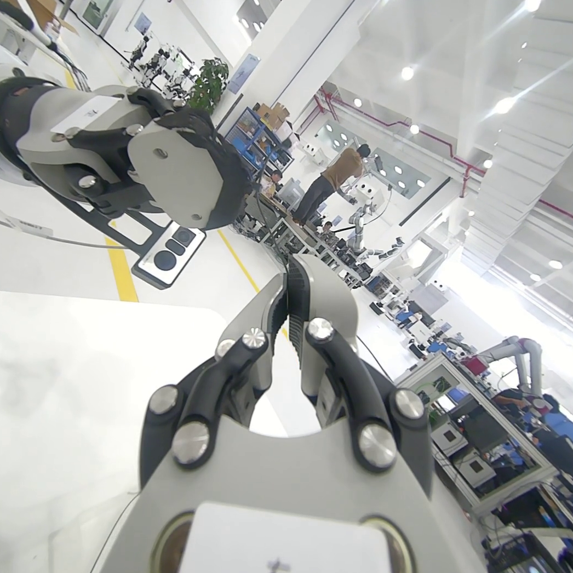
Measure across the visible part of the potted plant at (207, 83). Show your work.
Real size ≈ 54.6 cm
Opposite edges: (196, 79), (223, 90)
Size in the image = √((223 - 196)² + (90 - 79)²) = 29 px
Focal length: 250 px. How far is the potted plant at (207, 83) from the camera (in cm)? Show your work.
Depth = focal length · real size / size in the image = 250 · 54.6 / 29 = 470.7 cm
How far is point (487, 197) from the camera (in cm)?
474.3
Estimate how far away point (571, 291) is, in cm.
488.3
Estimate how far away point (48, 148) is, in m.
0.123
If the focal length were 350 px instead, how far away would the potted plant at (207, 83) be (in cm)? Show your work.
Depth = focal length · real size / size in the image = 350 · 54.6 / 29 = 659.0 cm
